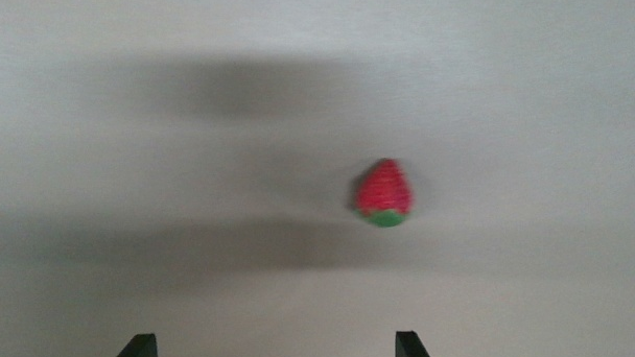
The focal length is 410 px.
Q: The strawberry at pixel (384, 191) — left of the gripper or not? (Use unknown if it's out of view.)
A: no
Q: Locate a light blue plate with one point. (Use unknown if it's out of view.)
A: unknown
